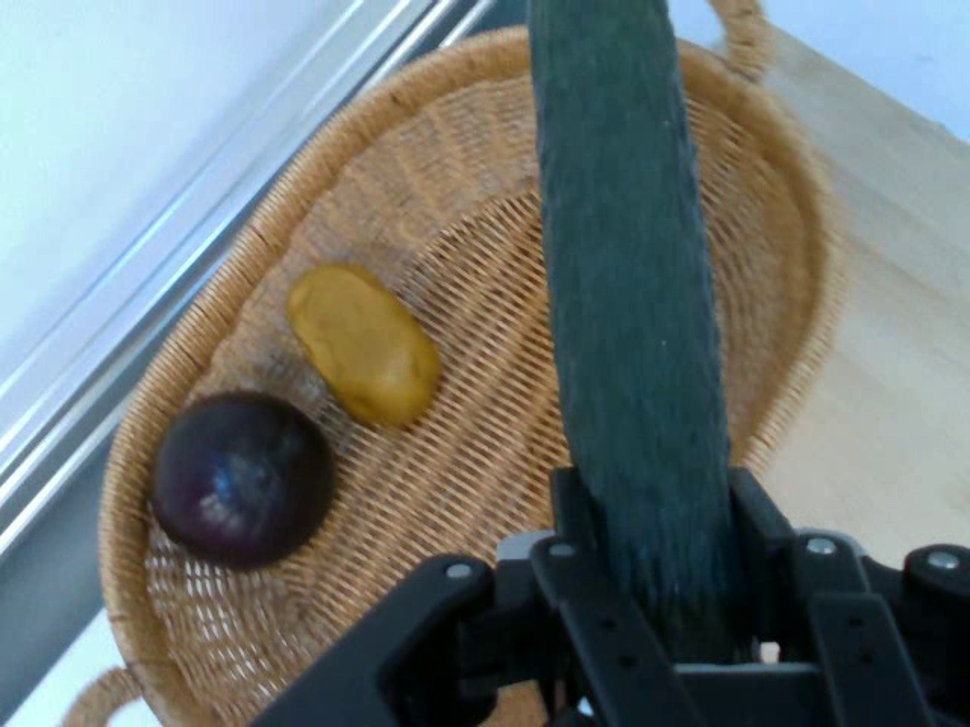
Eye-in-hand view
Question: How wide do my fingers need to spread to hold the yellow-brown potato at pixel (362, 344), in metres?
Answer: It measures about 0.05 m.

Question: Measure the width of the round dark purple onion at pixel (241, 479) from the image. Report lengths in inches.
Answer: Looks like 3 in.

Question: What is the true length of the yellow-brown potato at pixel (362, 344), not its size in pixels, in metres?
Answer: 0.09 m end to end.

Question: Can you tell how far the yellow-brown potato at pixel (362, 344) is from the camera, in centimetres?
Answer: About 42 cm from the camera.

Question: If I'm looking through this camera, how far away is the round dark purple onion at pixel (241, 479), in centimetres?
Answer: 39 cm, roughly.

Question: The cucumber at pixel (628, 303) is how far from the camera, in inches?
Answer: Roughly 6 in.

